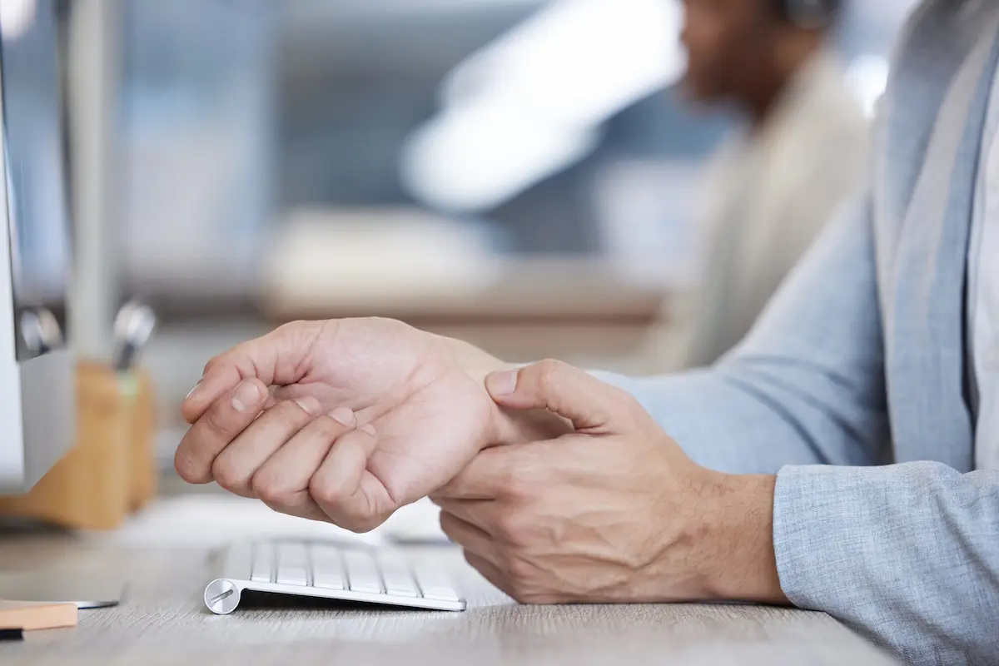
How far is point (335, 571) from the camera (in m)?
1.250
